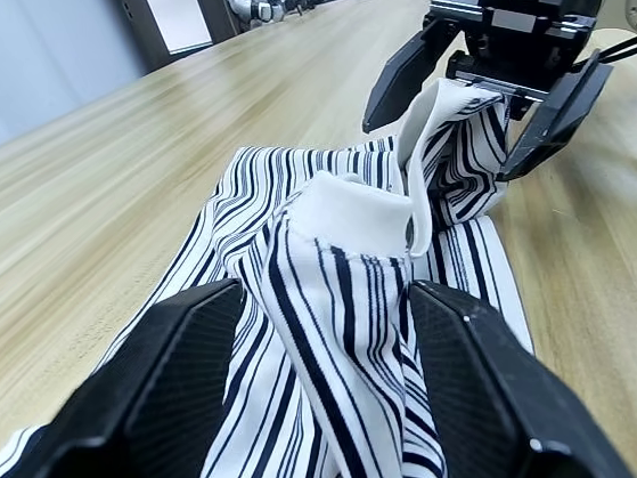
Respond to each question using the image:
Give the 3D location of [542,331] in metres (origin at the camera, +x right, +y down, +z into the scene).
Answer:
(0.095, 0.039, 0.139)

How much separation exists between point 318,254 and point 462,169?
4.68 inches

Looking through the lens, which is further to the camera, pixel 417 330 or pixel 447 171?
pixel 447 171

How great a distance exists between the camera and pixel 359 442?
0.309 feet

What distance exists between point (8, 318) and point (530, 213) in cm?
34.3

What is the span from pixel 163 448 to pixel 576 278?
0.180 metres

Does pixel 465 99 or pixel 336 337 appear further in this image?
pixel 465 99

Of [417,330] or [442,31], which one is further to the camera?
[442,31]

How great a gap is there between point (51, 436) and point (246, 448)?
0.299ft

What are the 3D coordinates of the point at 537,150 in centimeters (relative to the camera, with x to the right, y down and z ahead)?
(10.1, -4.1, 15.9)

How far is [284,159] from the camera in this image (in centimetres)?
31.5

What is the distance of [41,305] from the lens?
24.2 cm

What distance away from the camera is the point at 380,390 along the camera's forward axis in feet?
0.340

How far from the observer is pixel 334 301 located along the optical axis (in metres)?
0.096

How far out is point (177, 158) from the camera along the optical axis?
0.432m

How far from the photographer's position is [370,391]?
101 mm

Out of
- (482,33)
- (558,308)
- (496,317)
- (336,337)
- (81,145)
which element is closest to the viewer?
(496,317)

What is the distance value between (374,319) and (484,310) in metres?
0.036

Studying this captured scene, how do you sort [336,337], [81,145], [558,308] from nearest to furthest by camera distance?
[336,337] → [558,308] → [81,145]

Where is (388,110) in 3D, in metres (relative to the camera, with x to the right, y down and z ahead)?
(0.042, -0.076, 0.211)

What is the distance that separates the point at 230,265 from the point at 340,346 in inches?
5.42

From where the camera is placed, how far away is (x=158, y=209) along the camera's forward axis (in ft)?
1.071

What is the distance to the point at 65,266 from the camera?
279mm
